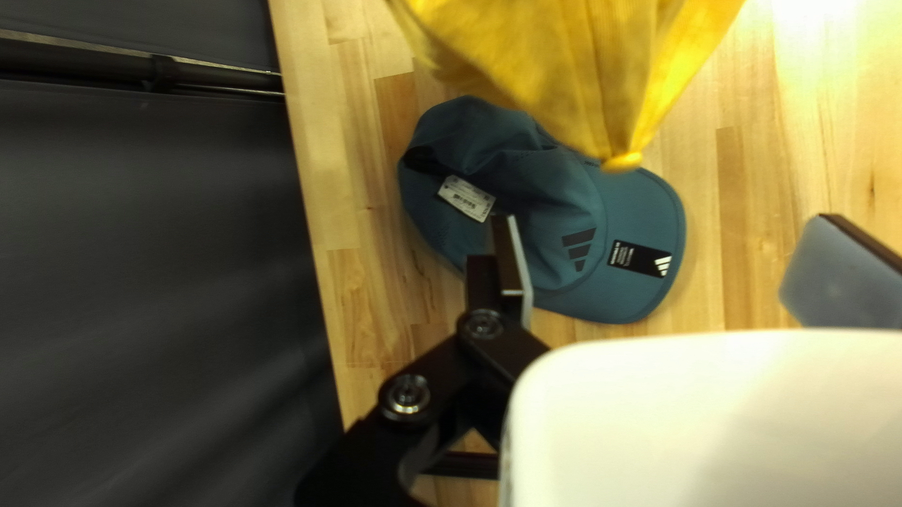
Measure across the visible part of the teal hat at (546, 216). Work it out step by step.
Physical size ≈ 26.7 cm
Opposite edges: (407, 151), (674, 277)
Size in pixels = sqrt((674 - 407)^2 + (277 - 151)^2) = 295 px
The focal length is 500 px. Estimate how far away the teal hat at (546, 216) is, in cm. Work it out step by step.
Distance from the camera = focal length * physical size / size in pixels = 500 * 26.7 / 295 = 45.3 cm
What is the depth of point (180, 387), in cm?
49.8
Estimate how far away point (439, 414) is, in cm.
9.5
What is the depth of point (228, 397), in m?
0.559
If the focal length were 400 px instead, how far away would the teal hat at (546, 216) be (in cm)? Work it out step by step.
Distance from the camera = focal length * physical size / size in pixels = 400 * 26.7 / 295 = 36.2 cm
